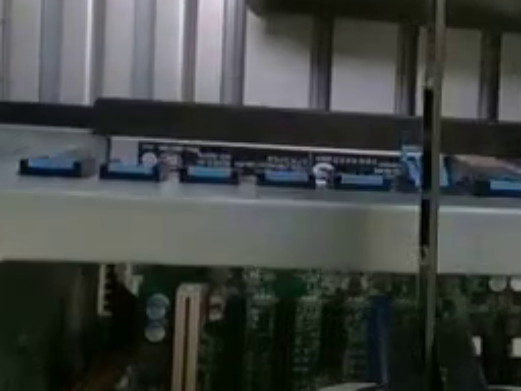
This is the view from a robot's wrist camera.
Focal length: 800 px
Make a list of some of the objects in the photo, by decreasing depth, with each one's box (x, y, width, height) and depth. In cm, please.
blue plastic object: [100, 161, 59, 20], 21.0 cm
blue plastic object: [20, 155, 74, 24], 20.6 cm

